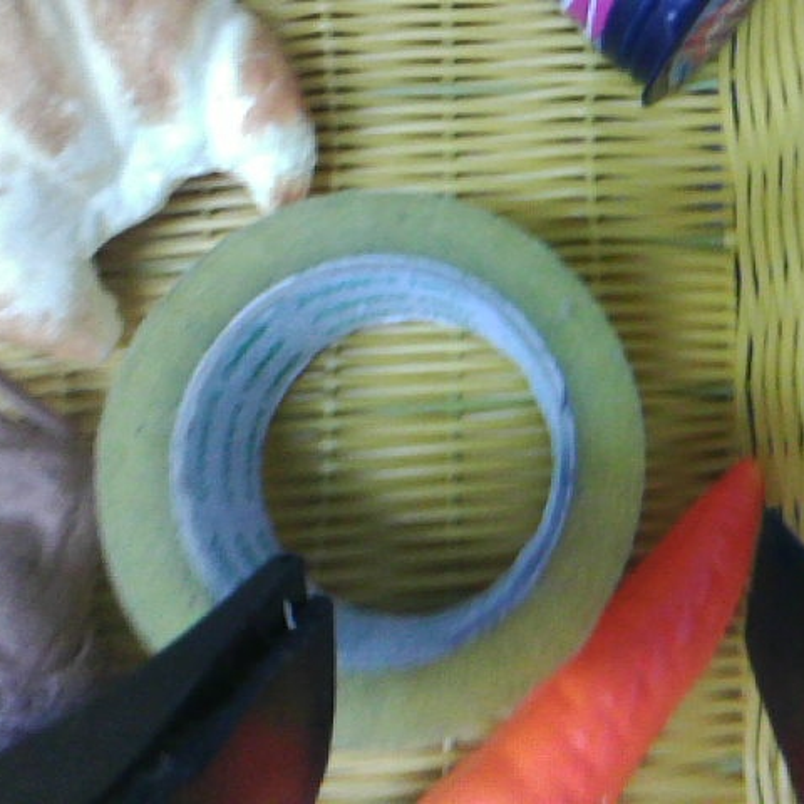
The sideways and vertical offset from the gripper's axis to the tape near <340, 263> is 42 mm left and 33 mm up.
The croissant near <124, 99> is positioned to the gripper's left.
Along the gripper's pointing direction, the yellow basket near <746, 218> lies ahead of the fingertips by 123 mm.
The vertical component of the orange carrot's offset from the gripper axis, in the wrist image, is 64 mm down.
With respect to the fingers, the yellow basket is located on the right.
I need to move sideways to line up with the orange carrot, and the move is 8 mm right.
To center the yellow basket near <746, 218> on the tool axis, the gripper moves 56 mm right and 35 mm up.
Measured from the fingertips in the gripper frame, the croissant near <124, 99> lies 94 mm left, 65 mm up and 103 mm forward.
